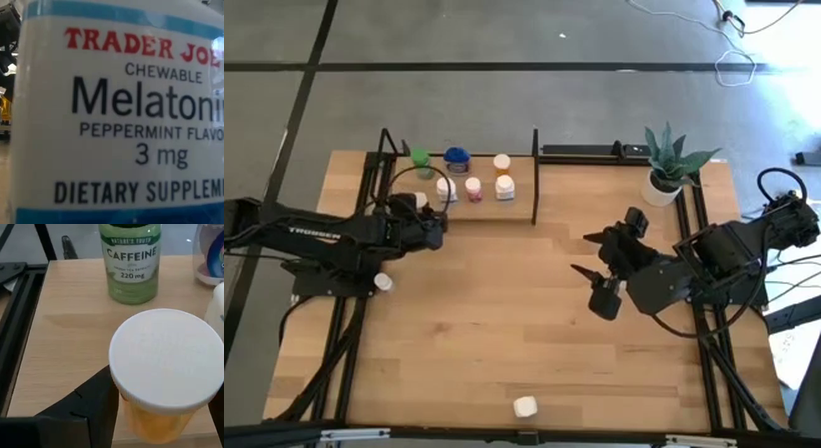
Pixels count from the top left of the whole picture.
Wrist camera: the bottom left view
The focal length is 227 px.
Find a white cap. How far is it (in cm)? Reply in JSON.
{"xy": [168, 359], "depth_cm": 8.3}
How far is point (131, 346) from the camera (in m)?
0.09
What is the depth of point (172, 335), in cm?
8.9
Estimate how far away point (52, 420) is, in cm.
4.6
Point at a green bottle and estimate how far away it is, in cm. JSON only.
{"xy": [131, 254], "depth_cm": 16.4}
